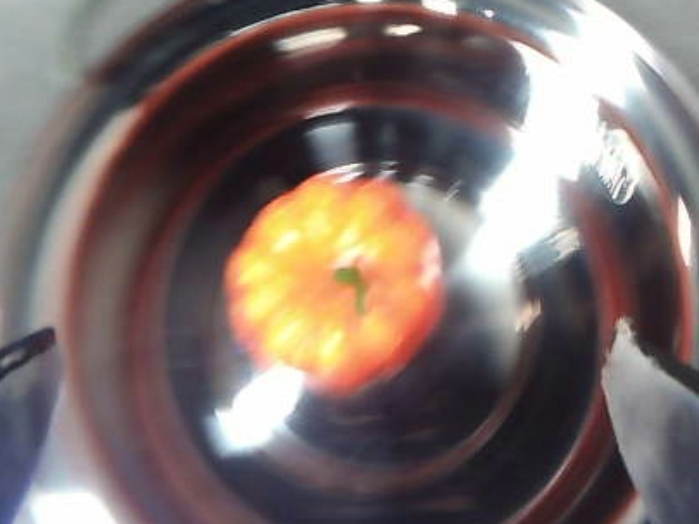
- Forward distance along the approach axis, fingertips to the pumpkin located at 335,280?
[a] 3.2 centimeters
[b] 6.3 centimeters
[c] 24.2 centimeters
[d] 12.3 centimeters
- d
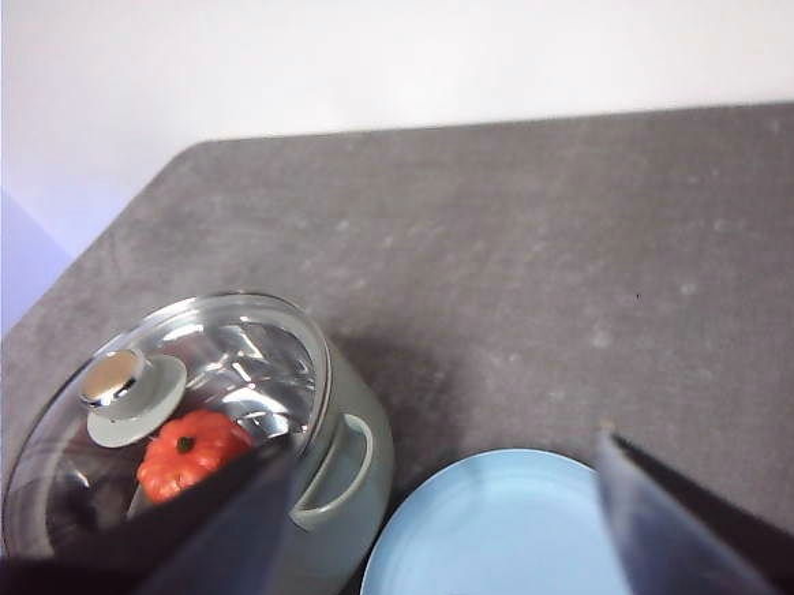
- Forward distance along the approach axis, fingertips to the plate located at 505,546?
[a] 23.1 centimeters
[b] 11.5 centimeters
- a
